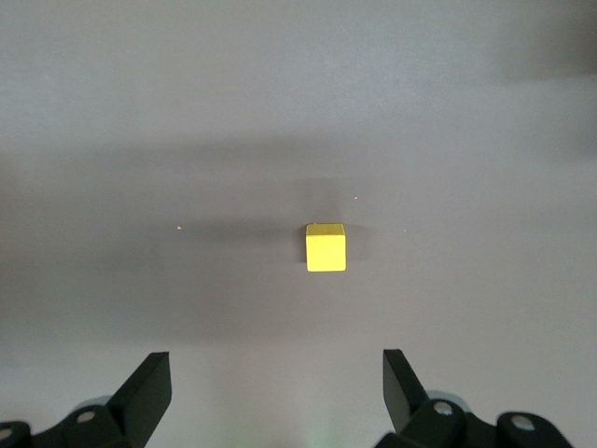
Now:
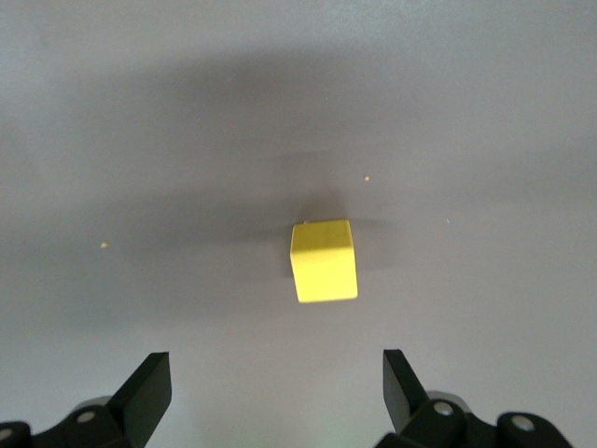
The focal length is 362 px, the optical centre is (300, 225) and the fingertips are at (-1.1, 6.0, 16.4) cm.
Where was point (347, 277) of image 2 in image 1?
[340, 255]
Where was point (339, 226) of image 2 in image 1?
[336, 225]
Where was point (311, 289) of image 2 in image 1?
[316, 261]
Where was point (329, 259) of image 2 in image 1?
[330, 241]
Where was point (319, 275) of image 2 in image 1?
[322, 252]
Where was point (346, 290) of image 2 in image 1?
[339, 265]
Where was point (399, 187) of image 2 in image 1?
[376, 205]
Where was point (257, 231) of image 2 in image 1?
[282, 227]
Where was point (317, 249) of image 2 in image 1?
[322, 235]
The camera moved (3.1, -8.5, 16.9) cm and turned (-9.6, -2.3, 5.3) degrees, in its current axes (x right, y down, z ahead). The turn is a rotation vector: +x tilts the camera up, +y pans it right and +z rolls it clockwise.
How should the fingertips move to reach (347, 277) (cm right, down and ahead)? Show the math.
In image 1: (340, 255)
Lens distortion: small
Without the rotation = (340, 255) rotated by (9.6, 2.3, -5.3) degrees = (355, 190)
Shift in y = 190 - 277 = -87 px
Pixels from centre = 190 - 225 = -35 px
Depth = (focal length × move down - pixels from centre × move ahead) / shift = (362 × (-8.5) - (-35) × 16.9) / (-87) = (-3077 - (-591.5)) / (-87) = -2485.5 / (-87) = 28.6 cm
Right of the camera = (x - centre x) × depth / focal length = (347 - 300) × 28.6 / 362 = 3.7 cm
Down from the camera = (y - centre y) × depth / focal length = (277 - 225) × 28.6 / 362 = 4.1 cm
From the fingertips = (right, down, depth) - fingertips = (3.7, 4.1, 28.6) - (-1.1, 6.0, 16.4) = (4.8, -1.9, 12.2) cm
Between the fingers? no
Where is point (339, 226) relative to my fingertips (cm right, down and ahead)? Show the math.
In image 1: (336, 225)
Lens distortion: small
Without the rotation = (336, 225) rotated by (9.6, 2.3, -5.3) degrees = (348, 160)
Shift in y = 160 - 226 = -66 px
Pixels from centre = 160 - 225 = -65 px
Depth = (focal length × move down - pixels from centre × move ahead) / shift = (362 × (-8.5) - (-65) × 16.9) / (-66) = (-3077 - (-1098.5)) / (-66) = -1978.5 / (-66) = 30.0 cm
Right of the camera = (x - centre x) × depth / focal length = (339 - 300) × 30.0 / 362 = 3.2 cm
Down from the camera = (y - centre y) × depth / focal length = (226 - 225) × 30.0 / 362 = 0.1 cm
From the fingertips = (right, down, depth) - fingertips = (3.2, 0.1, 30.0) - (-1.1, 6.0, 16.4) = (4.3, -5.9, 13.6) cm
Between the fingers? no
